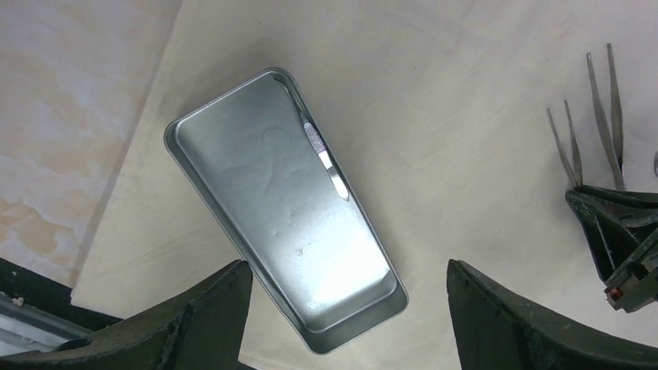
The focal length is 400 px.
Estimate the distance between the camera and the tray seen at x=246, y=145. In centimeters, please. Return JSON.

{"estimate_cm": 26.8}

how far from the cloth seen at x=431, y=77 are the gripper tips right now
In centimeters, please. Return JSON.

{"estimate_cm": 18.3}

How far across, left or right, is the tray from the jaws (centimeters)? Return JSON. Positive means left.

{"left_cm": 7.0}

